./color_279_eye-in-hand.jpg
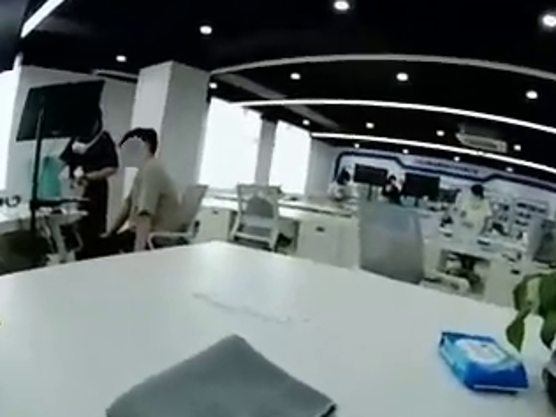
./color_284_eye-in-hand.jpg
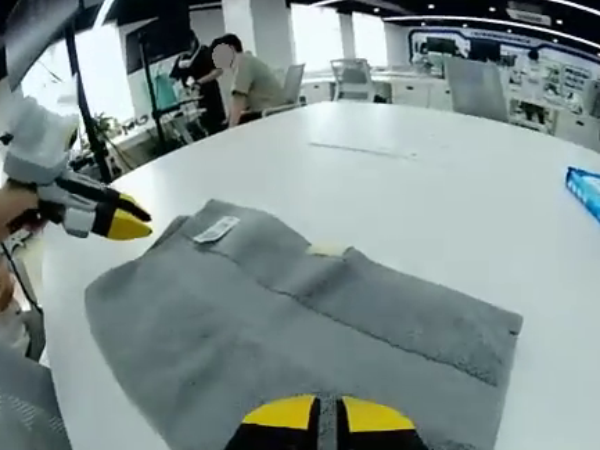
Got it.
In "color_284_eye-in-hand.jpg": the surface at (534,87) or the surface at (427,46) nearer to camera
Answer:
surface at (534,87)
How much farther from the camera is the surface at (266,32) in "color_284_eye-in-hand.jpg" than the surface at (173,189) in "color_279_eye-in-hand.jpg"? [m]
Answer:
1.24
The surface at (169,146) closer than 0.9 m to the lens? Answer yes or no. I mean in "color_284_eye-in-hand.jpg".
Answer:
no
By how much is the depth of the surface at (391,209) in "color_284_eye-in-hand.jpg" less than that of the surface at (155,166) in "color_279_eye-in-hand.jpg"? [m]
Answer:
1.94
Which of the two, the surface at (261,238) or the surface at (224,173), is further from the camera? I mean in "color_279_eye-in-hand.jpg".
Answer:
surface at (224,173)
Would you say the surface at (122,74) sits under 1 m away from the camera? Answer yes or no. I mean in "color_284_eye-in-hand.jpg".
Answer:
no
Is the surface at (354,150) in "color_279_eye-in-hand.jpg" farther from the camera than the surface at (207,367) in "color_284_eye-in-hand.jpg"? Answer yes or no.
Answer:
yes
